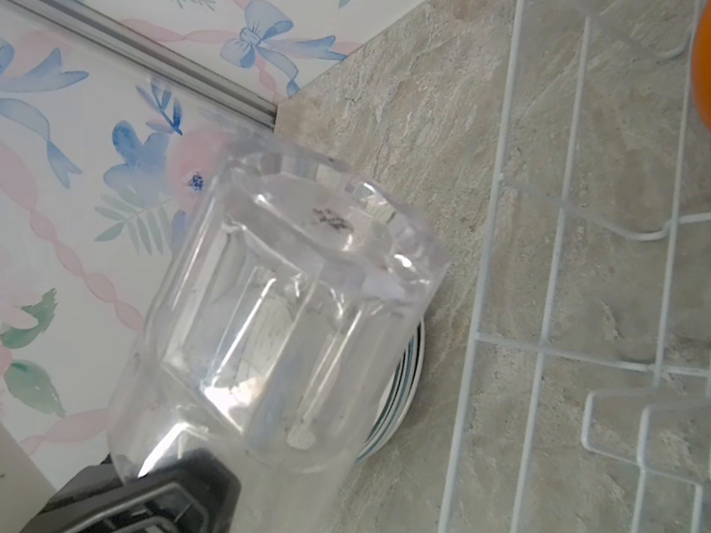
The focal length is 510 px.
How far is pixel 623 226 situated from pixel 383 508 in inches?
10.97

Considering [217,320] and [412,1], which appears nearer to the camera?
[217,320]

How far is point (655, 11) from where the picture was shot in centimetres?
38.0

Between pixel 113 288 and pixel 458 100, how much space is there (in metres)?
0.496

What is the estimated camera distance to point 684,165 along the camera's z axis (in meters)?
0.339

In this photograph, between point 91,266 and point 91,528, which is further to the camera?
point 91,266

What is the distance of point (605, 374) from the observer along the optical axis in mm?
336

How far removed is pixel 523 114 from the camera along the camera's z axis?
0.441m

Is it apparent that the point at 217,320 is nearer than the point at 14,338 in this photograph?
Yes

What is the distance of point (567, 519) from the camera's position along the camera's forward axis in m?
0.327

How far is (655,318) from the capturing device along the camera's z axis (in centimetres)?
32.5

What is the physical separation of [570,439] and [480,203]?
0.191m

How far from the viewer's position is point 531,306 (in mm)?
387

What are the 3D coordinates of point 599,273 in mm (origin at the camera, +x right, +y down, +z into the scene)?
(155, 6, 357)

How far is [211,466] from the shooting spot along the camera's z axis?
5.21 inches

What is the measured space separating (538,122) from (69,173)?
576 millimetres

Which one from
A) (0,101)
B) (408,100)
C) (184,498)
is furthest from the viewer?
(0,101)

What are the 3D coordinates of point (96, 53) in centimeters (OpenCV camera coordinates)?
(-37.1, -28.1, 70.1)

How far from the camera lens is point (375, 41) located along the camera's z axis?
0.633 m

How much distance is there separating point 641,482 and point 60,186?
688 mm

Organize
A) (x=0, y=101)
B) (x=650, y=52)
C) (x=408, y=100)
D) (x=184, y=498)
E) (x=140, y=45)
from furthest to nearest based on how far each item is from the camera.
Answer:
(x=140, y=45), (x=0, y=101), (x=408, y=100), (x=650, y=52), (x=184, y=498)

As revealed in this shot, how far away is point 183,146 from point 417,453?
0.570m

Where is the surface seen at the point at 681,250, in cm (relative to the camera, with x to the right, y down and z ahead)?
(18.6, -0.7, 32.6)
